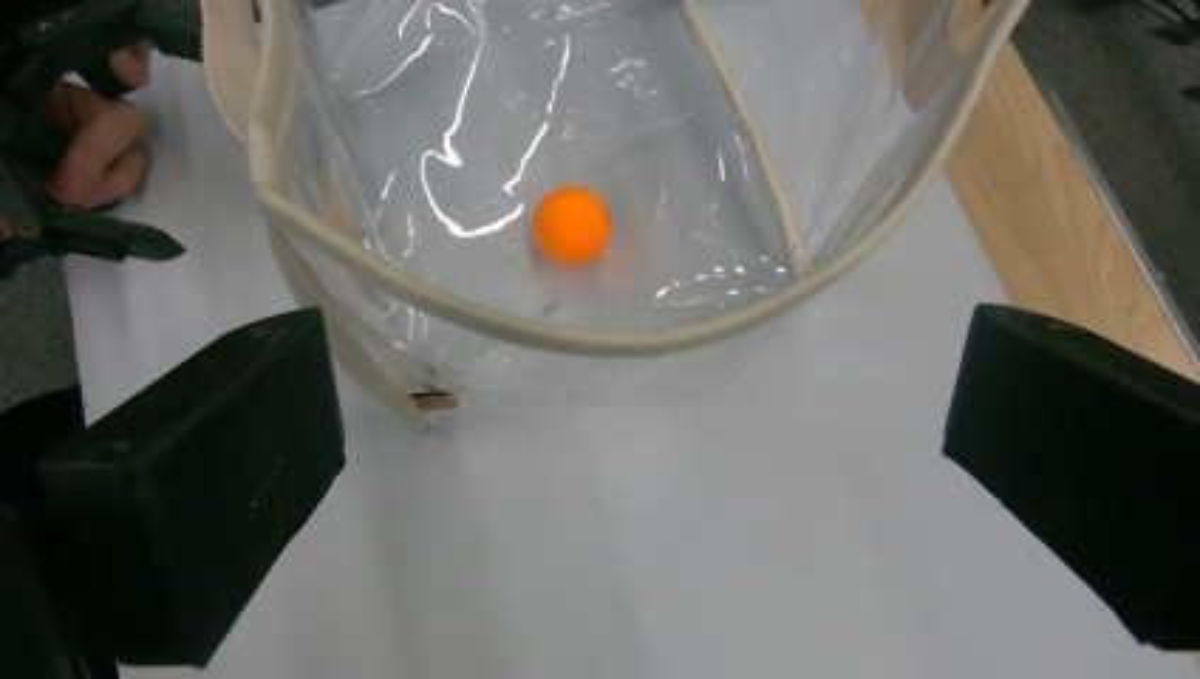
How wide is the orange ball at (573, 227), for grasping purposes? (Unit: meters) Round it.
0.04 m
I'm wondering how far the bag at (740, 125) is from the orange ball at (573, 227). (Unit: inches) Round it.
5 in
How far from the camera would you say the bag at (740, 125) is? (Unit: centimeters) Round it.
36 cm
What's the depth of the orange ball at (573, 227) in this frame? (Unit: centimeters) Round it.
32 cm
